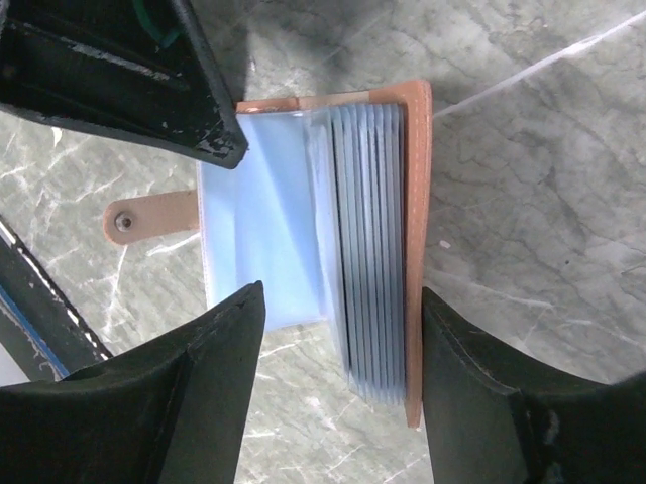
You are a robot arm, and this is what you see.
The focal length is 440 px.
Point column 637, row 343 sits 15.0 centimeters from the camera.
The range from the camera to point column 397, row 451 is 22.2 centimeters.
Point column 493, row 347 appears at a camera distance of 8.8 centimeters.
